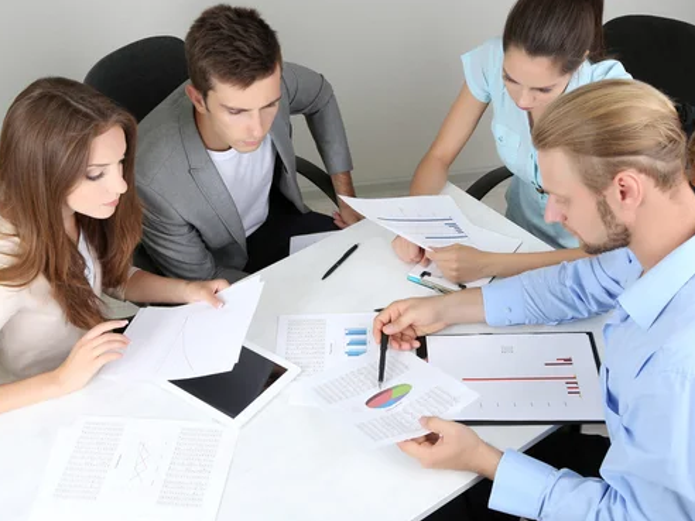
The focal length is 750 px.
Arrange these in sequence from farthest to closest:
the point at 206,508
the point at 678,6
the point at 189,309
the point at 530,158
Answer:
the point at 678,6 > the point at 530,158 > the point at 189,309 > the point at 206,508

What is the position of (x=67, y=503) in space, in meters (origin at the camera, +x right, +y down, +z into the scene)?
(-0.45, 0.39, 1.20)

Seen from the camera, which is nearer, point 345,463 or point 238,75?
point 345,463

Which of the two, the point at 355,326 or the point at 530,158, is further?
the point at 530,158

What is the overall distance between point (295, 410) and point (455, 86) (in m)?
1.96

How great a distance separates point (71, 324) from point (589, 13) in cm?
129

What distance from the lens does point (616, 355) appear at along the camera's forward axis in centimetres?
120

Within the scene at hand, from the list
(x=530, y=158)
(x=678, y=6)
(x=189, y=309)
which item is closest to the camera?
(x=189, y=309)

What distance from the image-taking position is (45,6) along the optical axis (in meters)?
2.38

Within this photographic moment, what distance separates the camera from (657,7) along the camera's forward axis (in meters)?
2.97

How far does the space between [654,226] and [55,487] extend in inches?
40.7

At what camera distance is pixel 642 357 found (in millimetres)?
1113

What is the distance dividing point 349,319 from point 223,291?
0.88 feet

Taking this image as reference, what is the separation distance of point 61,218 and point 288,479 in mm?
627

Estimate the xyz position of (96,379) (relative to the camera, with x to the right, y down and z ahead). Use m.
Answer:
(-0.48, 0.23, 1.42)

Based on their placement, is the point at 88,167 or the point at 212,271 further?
the point at 212,271

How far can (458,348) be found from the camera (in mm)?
1479

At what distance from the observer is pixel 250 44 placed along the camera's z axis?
164 centimetres

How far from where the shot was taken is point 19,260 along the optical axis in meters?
1.33

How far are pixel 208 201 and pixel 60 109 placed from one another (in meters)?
0.59

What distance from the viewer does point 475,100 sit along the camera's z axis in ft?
6.72

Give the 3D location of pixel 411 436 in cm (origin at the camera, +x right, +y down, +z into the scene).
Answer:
(11, 30, 126)

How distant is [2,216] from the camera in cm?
136
